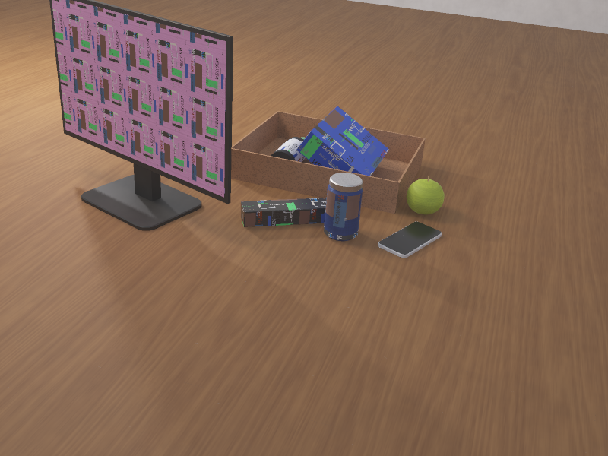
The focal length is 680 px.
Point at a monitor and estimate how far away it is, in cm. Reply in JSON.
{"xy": [147, 106], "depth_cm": 132.0}
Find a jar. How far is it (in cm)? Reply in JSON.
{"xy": [343, 207], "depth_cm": 131.6}
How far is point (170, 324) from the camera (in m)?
1.08
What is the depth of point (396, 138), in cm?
171.9
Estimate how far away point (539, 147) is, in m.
1.91
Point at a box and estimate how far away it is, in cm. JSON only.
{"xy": [343, 145], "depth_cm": 154.2}
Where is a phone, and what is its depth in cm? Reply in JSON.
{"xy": [410, 239], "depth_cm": 136.5}
